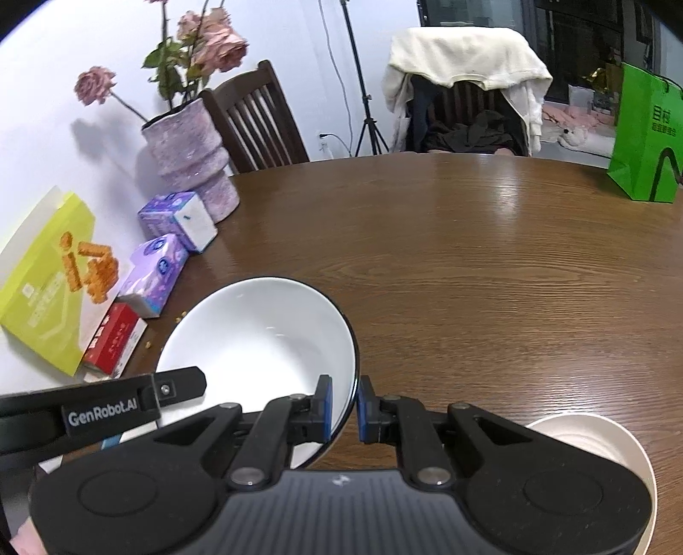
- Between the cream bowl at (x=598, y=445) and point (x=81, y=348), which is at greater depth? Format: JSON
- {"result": "point (x=81, y=348)"}
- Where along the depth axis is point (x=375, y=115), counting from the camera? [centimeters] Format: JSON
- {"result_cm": 151.4}
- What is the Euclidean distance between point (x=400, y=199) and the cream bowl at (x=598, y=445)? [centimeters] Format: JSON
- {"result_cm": 46.1}
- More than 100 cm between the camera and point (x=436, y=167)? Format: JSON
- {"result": false}
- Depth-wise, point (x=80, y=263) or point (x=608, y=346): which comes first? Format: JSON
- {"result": "point (x=608, y=346)"}
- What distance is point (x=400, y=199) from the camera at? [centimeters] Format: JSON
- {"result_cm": 51.2}
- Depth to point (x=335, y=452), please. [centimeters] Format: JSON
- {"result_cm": 28.5}
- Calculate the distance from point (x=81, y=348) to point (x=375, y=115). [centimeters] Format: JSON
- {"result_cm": 171.0}
